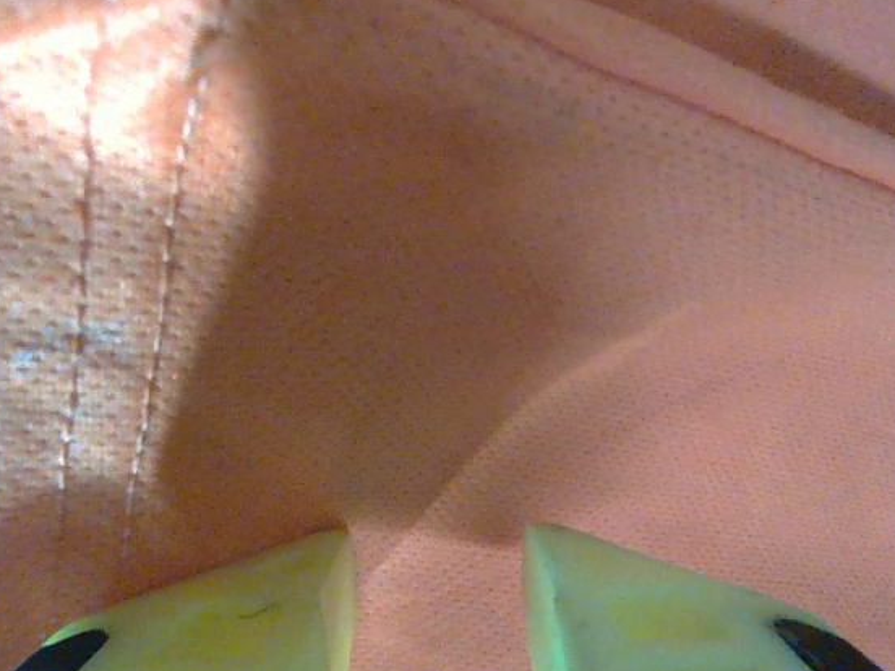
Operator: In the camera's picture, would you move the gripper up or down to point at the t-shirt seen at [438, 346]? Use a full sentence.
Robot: In the wrist camera frame, the gripper points at the t-shirt seen at [438, 346] by going up.
